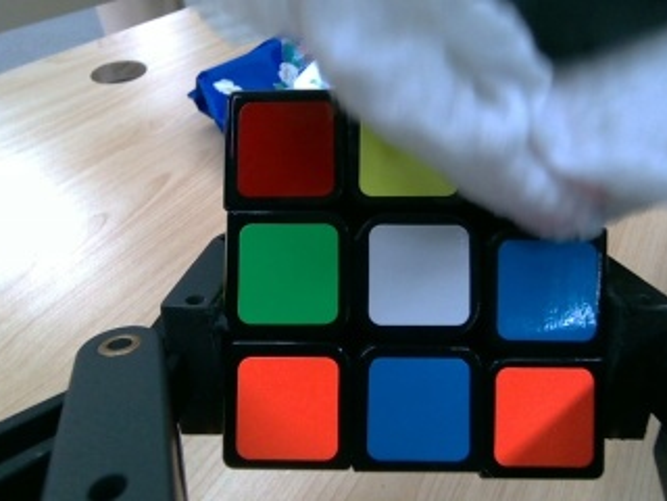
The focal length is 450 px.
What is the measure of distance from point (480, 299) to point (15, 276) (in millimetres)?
262

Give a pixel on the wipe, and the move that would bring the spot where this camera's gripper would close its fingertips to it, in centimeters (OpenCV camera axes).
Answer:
(501, 115), offset (0.9, -2.0, -5.1)

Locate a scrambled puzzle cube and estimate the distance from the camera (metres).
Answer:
[417,314], 0.072 metres

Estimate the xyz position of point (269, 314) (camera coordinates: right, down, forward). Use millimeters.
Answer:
(-10, 10, 74)

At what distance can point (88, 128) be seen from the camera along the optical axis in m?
0.35

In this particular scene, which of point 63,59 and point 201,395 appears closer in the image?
point 201,395

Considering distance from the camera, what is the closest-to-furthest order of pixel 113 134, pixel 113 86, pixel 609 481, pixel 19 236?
1. pixel 609 481
2. pixel 19 236
3. pixel 113 134
4. pixel 113 86

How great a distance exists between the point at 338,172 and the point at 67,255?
23.9 centimetres

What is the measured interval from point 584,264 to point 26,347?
9.41 inches

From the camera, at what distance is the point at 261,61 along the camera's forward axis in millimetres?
332

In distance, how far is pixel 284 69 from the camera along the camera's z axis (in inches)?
13.28

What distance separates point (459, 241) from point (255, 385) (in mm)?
40

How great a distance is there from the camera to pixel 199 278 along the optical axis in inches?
3.29

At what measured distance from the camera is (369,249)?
0.07 metres

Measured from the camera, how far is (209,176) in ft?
1.02

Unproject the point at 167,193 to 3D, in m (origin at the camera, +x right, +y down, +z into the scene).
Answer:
(-0.108, -0.037, 0.298)

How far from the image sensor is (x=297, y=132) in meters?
0.07

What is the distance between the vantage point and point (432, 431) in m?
0.07

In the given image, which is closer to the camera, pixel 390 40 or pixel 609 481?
pixel 390 40
